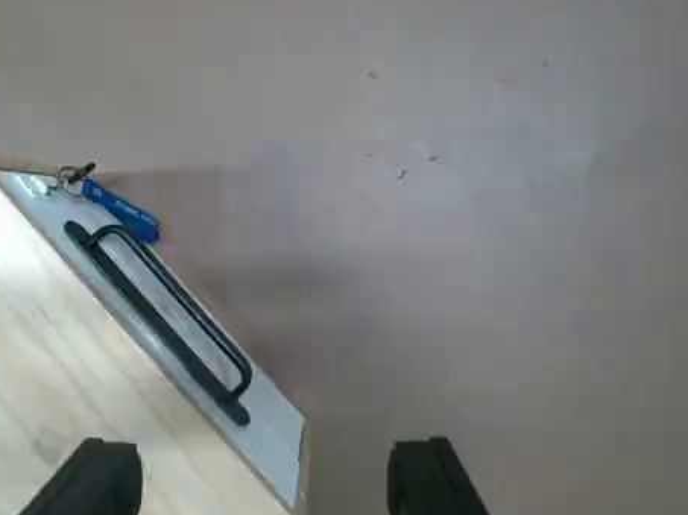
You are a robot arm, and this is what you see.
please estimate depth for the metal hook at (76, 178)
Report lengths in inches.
Maybe 19 in.
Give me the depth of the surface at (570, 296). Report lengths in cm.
Looks like 61 cm.
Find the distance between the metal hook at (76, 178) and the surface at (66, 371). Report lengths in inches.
That's roughly 7 in.
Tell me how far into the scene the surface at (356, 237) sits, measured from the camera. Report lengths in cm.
It's 60 cm away.
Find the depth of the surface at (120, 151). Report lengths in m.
I'd estimate 0.58 m.
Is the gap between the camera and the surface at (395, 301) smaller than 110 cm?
yep
